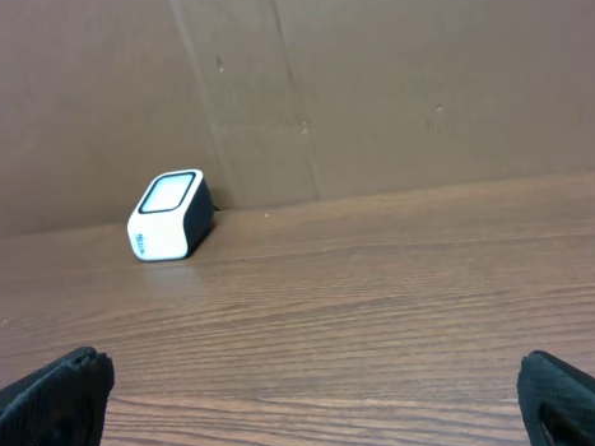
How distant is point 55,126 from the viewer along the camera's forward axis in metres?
0.731

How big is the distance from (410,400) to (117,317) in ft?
1.138

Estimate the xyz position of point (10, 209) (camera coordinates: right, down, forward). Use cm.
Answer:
(-57.3, -2.7, 85.9)

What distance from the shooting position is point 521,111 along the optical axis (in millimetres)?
523

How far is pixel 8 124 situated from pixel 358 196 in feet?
2.074

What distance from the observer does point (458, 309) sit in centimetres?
36.3

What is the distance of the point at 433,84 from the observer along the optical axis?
1.759 ft

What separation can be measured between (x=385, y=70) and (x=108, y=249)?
50.4cm

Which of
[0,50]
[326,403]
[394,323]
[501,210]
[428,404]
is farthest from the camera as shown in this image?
[0,50]

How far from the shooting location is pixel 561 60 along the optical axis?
48.4cm

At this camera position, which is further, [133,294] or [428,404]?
[133,294]

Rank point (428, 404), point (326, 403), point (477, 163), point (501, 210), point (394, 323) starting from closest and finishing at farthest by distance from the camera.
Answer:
point (428, 404) < point (326, 403) < point (394, 323) < point (501, 210) < point (477, 163)

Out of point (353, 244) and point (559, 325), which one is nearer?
point (559, 325)

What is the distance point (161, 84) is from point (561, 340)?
608mm

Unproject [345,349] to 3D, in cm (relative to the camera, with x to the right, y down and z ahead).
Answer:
(4.2, 10.9, 35.4)

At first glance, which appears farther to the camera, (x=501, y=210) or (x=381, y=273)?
(x=501, y=210)

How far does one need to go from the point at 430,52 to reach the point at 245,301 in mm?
385

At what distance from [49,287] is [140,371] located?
29.7 centimetres

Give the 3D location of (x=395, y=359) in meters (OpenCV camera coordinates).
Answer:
(0.080, 0.111, 0.330)

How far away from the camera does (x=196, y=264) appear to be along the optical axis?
56.1 centimetres

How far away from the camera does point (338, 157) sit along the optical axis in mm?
620

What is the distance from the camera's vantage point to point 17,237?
845mm

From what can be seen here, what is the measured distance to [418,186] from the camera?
60.9 centimetres
